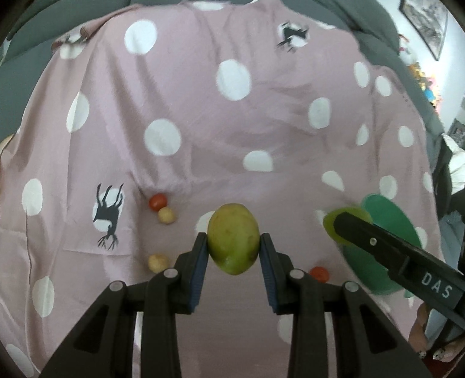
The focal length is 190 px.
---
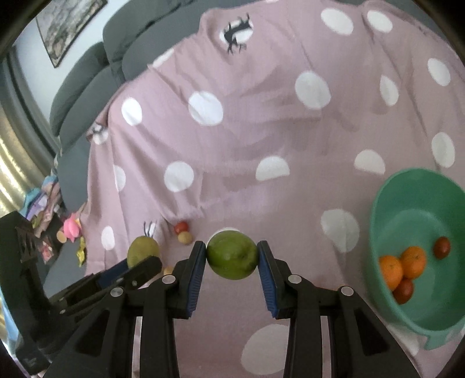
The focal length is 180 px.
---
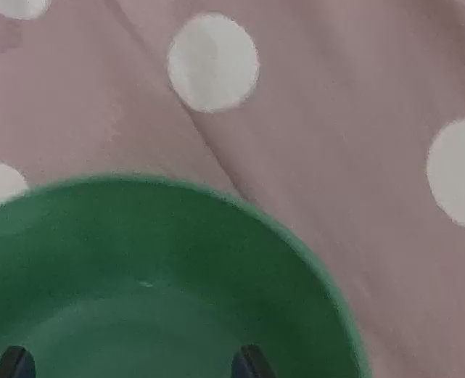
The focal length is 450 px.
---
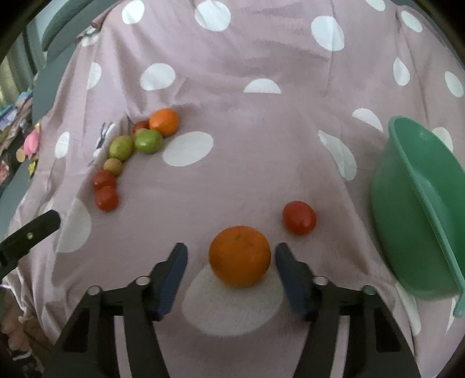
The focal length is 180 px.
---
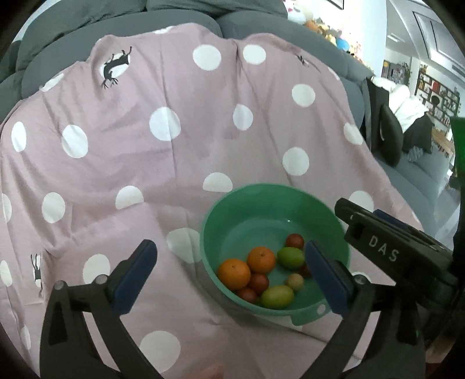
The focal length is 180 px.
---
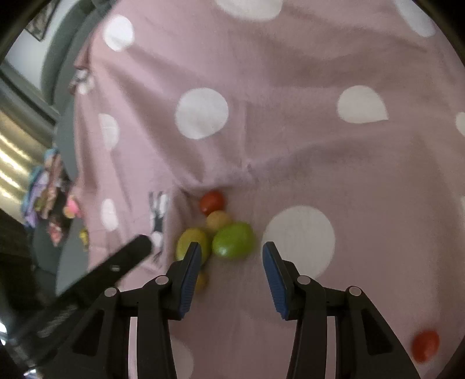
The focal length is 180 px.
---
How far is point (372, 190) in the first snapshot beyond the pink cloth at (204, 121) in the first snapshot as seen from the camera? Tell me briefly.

Around 9.2 centimetres, I think.

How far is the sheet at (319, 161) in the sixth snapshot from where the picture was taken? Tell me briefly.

14.9 centimetres, roughly.

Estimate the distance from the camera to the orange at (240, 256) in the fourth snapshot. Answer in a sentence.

The orange at (240, 256) in the fourth snapshot sits about 10.4 centimetres away.

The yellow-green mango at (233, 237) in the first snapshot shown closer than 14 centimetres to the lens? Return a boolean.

true

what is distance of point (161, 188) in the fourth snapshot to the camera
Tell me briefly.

Maybe 18.8 centimetres.

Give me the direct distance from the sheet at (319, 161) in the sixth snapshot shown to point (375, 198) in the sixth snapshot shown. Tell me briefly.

roughly 6.3 centimetres

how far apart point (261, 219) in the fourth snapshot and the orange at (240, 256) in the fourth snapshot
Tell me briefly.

It's about 5.6 centimetres.

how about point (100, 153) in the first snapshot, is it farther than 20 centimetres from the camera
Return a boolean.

true

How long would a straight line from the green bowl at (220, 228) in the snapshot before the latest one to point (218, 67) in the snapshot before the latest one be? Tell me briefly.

Just about 33.2 centimetres.

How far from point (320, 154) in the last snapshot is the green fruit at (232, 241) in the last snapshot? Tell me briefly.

Somewhere around 11.0 centimetres.

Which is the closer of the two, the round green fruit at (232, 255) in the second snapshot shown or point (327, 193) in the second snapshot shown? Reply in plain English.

Closer: the round green fruit at (232, 255) in the second snapshot shown

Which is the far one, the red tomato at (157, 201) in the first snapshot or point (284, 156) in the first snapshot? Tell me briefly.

point (284, 156) in the first snapshot

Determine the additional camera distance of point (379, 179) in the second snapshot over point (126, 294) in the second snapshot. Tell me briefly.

16.0 centimetres behind.

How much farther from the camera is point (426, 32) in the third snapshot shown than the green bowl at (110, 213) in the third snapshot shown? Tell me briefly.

It's 7.0 centimetres deeper.

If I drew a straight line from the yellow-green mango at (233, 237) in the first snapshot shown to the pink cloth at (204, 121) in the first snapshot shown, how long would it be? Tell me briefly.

Somewhere around 26.8 centimetres.

